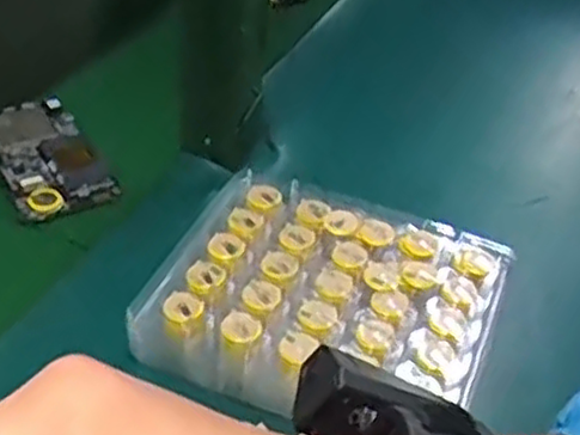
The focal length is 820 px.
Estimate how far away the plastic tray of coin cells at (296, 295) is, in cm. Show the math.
Opposite edges: (134, 298), (471, 398)
True size ≈ 18.9 cm
Size in the image = √((471 − 134)² + (398 − 298)²) = 352 px
Distance from the camera = focal length × true size ÷ size in the image = 820 × 18.9 ÷ 352 = 44.0 cm
